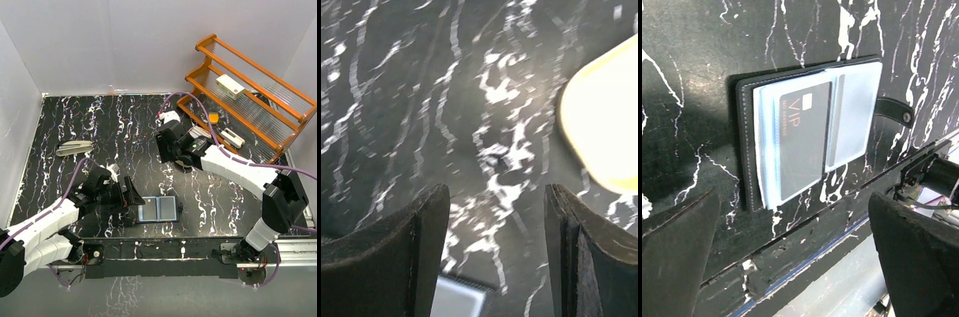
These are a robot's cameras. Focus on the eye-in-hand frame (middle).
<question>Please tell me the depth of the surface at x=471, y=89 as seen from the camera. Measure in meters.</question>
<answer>0.281</answer>
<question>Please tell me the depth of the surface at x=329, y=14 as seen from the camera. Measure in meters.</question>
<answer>0.286</answer>
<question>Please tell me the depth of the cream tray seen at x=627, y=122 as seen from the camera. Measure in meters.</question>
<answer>0.268</answer>
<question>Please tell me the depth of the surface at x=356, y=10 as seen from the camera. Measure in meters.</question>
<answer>0.284</answer>
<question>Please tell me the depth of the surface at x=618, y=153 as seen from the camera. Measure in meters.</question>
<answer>0.271</answer>
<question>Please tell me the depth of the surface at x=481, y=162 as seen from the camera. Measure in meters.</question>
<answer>0.286</answer>
